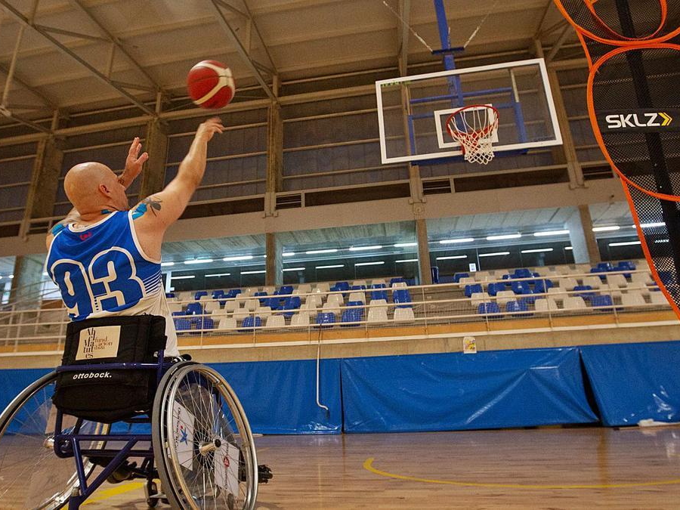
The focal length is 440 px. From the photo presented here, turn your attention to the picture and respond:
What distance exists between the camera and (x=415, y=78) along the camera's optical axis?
6452 millimetres

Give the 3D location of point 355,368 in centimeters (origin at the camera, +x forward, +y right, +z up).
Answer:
(725, 24, -186)

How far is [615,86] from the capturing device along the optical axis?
5.74ft

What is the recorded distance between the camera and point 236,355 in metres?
7.80

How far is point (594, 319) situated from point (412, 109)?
454 centimetres

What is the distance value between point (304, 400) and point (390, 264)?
8.88m

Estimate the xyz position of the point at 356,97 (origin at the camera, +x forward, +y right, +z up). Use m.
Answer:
(14.93, 0.52, 5.34)

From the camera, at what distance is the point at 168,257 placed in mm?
15441

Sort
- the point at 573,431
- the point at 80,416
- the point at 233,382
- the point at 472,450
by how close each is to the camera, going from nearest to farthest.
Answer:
the point at 80,416 < the point at 472,450 < the point at 573,431 < the point at 233,382

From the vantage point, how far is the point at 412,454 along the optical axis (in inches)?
161

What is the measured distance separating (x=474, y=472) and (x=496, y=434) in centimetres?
347

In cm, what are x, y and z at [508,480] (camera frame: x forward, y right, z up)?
(260, 96, -130)

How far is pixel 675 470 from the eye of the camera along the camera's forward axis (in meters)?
2.89

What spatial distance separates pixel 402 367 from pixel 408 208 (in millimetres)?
6956

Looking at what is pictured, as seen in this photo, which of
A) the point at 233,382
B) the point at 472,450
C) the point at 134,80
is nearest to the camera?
the point at 472,450

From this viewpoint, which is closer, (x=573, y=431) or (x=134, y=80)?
(x=573, y=431)

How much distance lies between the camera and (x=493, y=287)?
9928mm

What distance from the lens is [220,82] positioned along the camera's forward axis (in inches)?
87.9

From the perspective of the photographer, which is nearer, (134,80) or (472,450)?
(472,450)

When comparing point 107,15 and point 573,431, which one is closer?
point 573,431

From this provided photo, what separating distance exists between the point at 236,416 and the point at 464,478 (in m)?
1.71

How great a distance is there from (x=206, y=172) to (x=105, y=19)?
5.07m

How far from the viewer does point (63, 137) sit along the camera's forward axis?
15335 millimetres
